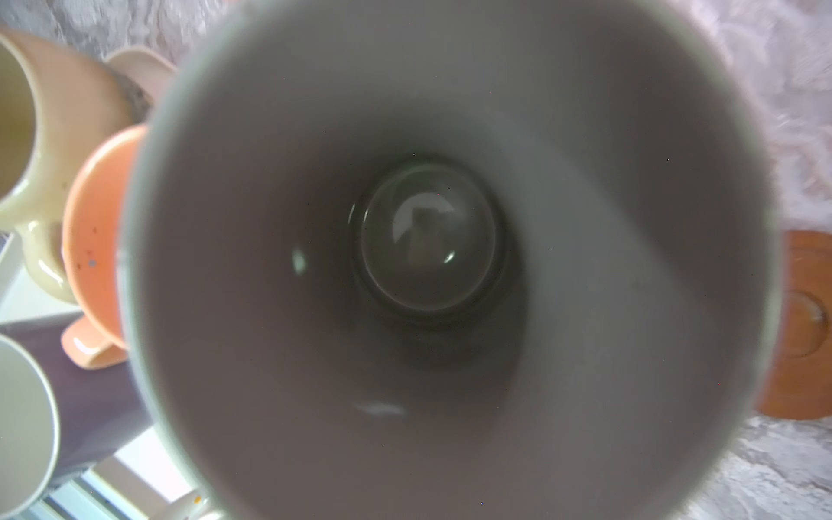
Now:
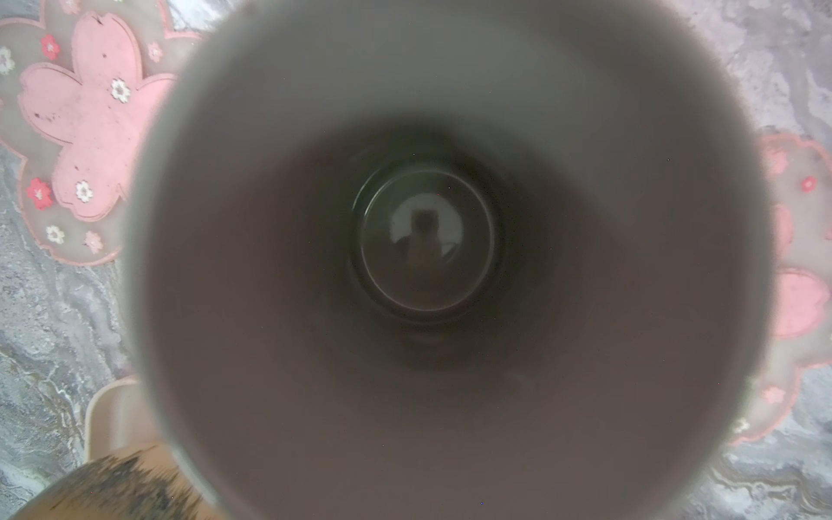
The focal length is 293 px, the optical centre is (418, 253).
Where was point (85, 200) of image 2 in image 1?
out of view
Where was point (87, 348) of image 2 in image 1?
[120, 32]
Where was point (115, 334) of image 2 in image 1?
[147, 28]
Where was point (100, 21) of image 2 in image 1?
out of view
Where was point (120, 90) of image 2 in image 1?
out of view
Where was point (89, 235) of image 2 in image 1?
out of view
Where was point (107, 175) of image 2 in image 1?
out of view
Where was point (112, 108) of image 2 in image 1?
out of view
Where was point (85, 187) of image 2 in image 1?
out of view
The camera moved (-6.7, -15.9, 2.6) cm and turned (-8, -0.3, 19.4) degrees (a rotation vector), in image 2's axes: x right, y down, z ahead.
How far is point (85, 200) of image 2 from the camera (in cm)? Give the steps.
In image 1: out of view, so can't triangulate
Estimated depth ≈ 16.3 cm
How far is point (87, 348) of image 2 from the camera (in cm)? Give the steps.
In image 1: (120, 32)
Lens distortion: small, but non-square pixels can throw off triangulation
Estimated depth ≈ 18.1 cm
